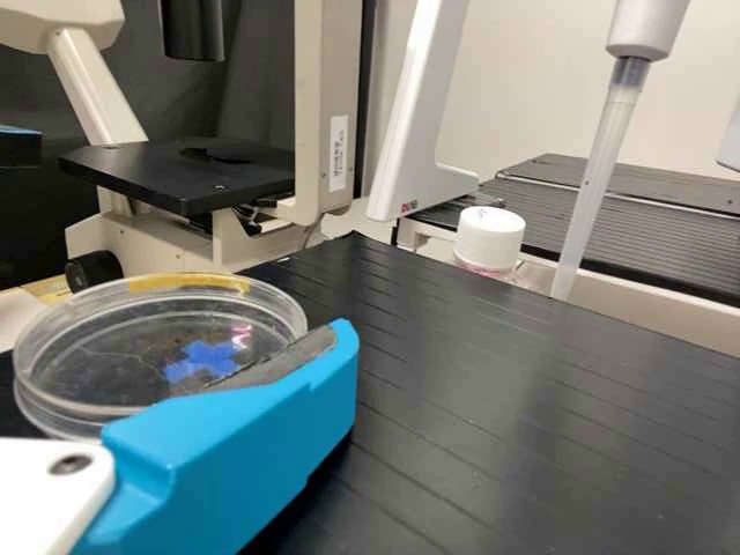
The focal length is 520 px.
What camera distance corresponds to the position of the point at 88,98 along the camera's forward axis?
1.789 feet

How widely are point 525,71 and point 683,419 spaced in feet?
3.23

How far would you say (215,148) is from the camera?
0.56 metres

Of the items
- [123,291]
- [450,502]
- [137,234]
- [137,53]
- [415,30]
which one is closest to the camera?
[450,502]

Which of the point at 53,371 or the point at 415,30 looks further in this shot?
the point at 415,30

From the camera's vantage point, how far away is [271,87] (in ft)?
3.70

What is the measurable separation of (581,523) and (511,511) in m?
0.02

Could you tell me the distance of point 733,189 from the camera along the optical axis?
630mm

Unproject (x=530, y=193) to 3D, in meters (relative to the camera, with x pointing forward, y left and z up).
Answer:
(0.555, -0.170, 0.088)

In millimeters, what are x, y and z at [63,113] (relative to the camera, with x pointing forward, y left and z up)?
(808, 473, 251)

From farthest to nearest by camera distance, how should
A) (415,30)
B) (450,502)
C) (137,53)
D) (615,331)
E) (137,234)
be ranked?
(137,53)
(137,234)
(415,30)
(615,331)
(450,502)

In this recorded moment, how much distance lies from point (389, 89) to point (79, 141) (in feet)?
2.30

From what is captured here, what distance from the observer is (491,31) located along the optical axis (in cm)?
106.5

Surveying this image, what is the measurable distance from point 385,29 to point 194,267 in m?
0.97

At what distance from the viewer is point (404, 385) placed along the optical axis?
215mm

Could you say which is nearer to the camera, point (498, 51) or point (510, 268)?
point (510, 268)

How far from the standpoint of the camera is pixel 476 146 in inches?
45.27

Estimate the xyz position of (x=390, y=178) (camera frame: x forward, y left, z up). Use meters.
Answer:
(0.382, -0.015, 0.072)

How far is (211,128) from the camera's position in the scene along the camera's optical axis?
3.413 feet

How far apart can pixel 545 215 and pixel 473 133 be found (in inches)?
28.62

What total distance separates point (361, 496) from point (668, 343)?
0.614 feet

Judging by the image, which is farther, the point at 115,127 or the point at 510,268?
the point at 115,127

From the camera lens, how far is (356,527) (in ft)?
0.49
